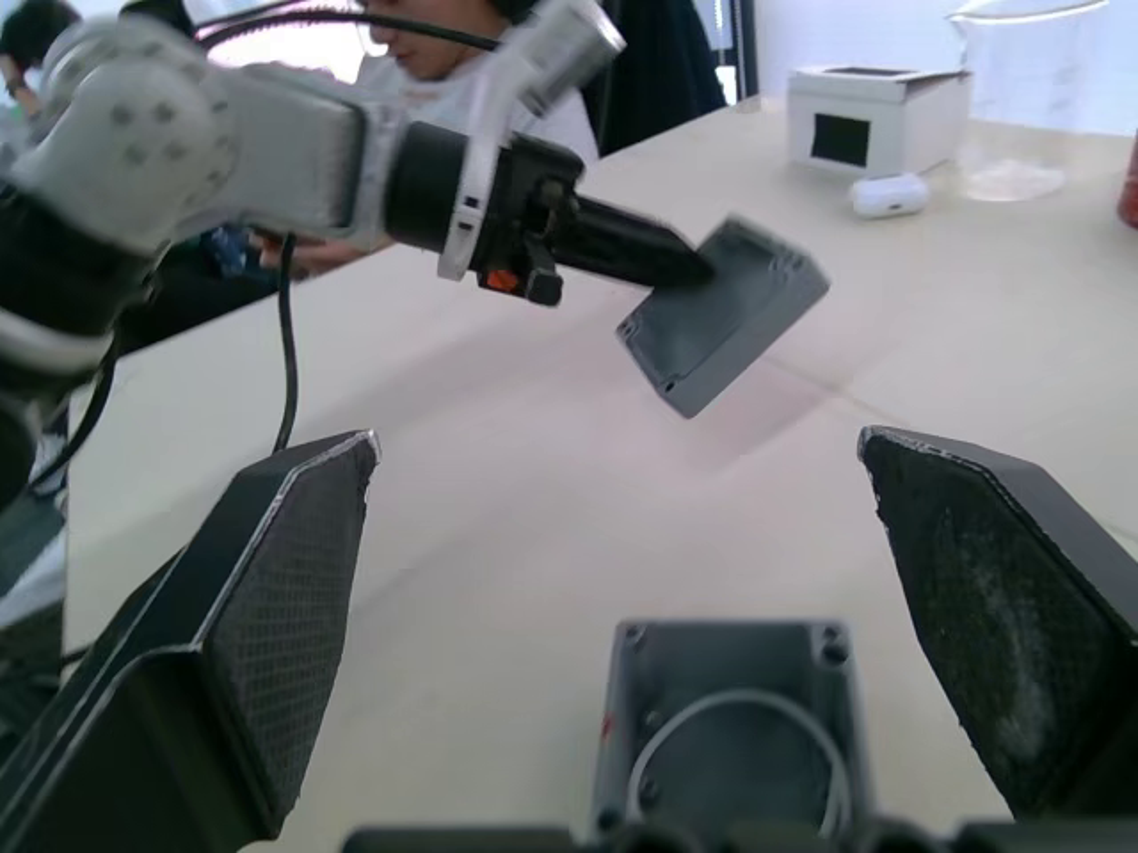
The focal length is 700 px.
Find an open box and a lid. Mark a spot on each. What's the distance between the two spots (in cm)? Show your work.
Open box: pixel (735, 729), depth: about 19.8 cm
Lid: pixel (722, 313), depth: about 30.4 cm
Difference across the image: about 13.6 cm
Depth difference = 30.4 - 19.8 = 10.6 cm
Distance = sqrt(difference across the image^2 + depth difference^2) = sqrt(13.6^2 + 10.6^2) = 17.2 cm
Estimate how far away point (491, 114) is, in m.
0.258
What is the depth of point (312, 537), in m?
0.077
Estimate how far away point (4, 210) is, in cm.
22.5
